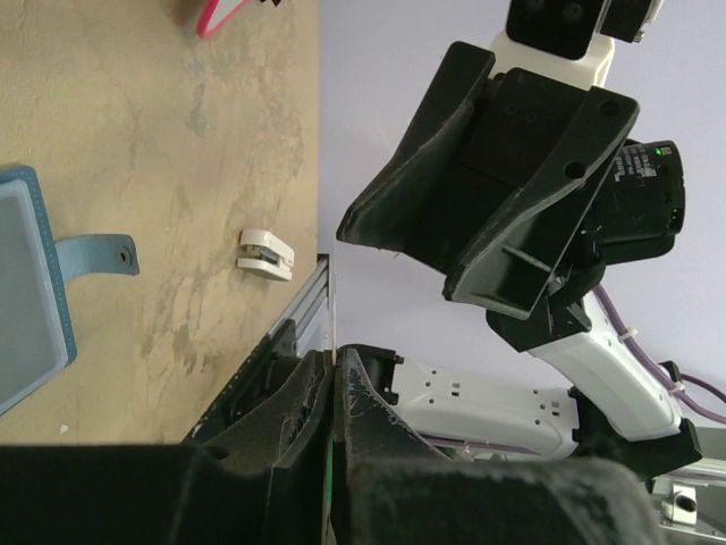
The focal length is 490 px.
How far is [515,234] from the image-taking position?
0.675ft

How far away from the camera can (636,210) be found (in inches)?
10.90

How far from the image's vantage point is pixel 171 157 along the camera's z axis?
34.1cm

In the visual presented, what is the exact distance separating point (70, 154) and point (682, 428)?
51.4 centimetres

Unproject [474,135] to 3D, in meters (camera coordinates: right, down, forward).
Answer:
(0.052, -0.064, 0.229)

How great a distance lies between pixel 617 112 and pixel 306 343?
595 millimetres

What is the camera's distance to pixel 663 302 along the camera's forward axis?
776mm

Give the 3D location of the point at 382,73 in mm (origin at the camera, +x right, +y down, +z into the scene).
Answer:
(27, -280, 688)

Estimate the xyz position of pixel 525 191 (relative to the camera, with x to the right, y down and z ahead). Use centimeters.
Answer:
(6.1, -3.1, 18.5)

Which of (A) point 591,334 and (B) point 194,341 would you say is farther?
(B) point 194,341

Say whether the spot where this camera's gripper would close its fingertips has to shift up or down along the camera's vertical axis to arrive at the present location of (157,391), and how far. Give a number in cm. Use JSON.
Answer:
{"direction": "down", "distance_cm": 6.0}

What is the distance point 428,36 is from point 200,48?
0.395 meters

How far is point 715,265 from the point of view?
74.0cm

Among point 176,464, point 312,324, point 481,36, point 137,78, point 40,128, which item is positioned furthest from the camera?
point 312,324

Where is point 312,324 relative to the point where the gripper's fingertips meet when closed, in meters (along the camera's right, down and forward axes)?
(-0.070, 0.054, 0.610)

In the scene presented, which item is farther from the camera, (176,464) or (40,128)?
(40,128)

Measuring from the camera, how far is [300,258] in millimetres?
686

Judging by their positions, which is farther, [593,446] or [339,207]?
[339,207]

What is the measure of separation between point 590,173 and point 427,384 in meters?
0.360

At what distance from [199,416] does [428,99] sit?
34.0 centimetres

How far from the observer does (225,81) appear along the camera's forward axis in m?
0.407

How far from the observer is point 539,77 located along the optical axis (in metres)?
0.220

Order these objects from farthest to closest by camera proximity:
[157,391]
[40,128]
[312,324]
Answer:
[312,324] > [157,391] > [40,128]

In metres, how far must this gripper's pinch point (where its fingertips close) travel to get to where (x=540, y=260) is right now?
0.112

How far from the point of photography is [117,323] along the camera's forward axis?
30.0cm

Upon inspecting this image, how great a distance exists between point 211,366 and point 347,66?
0.468 meters

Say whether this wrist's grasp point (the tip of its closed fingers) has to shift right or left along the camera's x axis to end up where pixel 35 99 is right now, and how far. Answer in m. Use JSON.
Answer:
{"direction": "left", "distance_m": 0.143}
